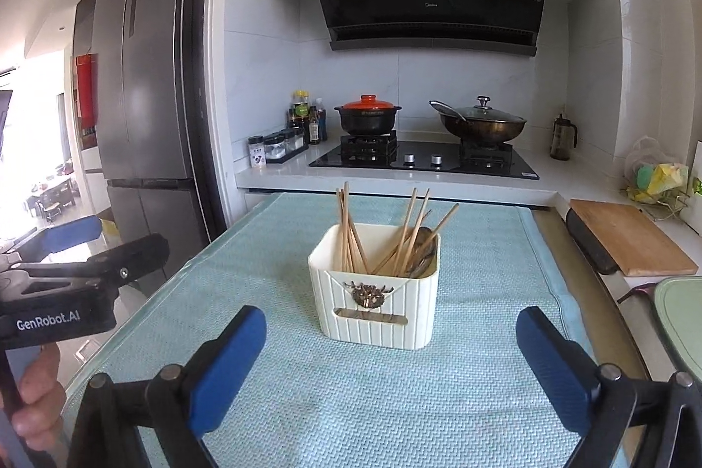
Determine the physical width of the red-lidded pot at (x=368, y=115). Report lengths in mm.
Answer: ~207 mm
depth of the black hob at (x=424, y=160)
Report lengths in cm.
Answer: ~102.3 cm
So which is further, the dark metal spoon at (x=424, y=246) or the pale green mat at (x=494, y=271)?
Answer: the pale green mat
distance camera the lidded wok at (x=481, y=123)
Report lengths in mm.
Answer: ~905 mm
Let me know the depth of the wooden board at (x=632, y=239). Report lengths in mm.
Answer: ~472 mm
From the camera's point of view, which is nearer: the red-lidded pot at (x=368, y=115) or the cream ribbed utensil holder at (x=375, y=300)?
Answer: the cream ribbed utensil holder
